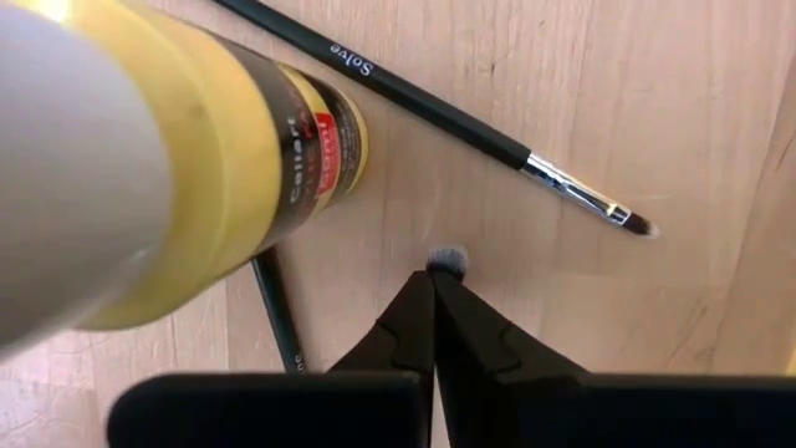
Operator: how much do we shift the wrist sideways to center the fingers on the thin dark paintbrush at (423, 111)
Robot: 0.4 centimeters left
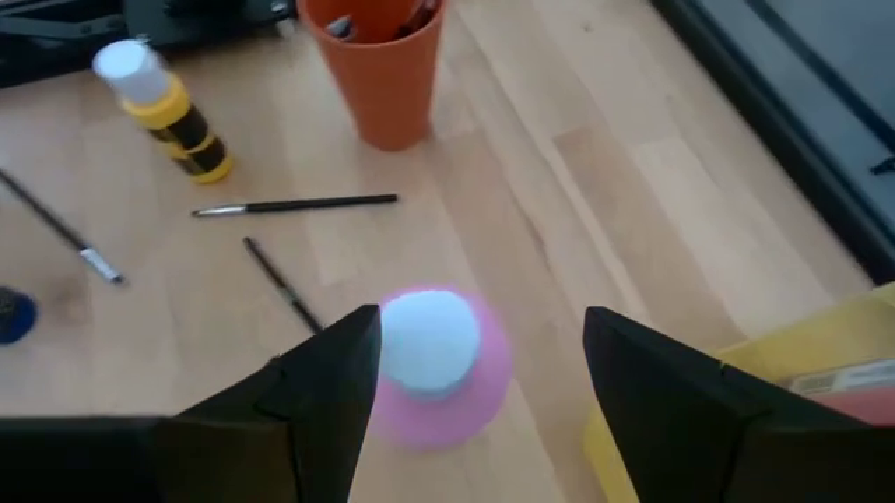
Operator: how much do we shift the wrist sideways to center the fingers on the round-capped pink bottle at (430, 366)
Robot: 1.4 centimeters left
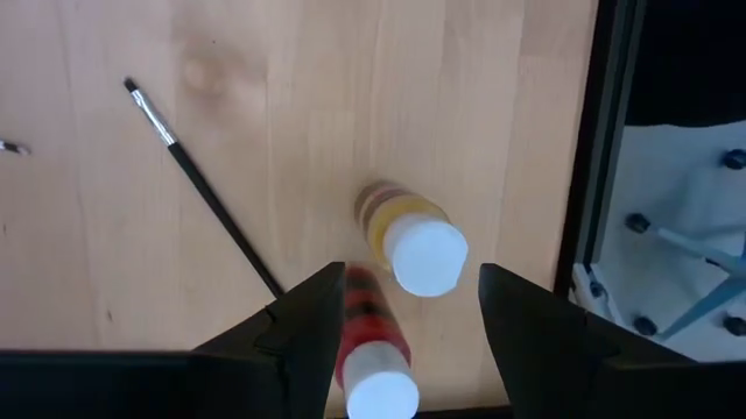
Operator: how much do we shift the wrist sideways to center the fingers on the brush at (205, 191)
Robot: 10.2 centimeters left
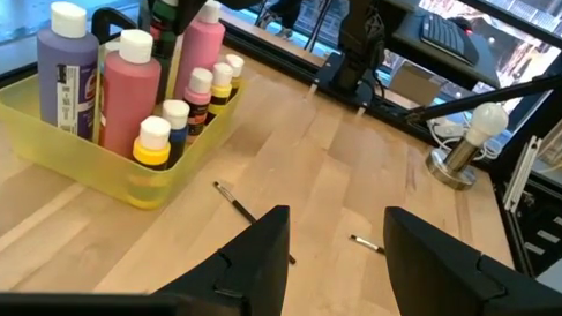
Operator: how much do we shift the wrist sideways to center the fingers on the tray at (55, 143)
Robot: 24.8 centimeters left
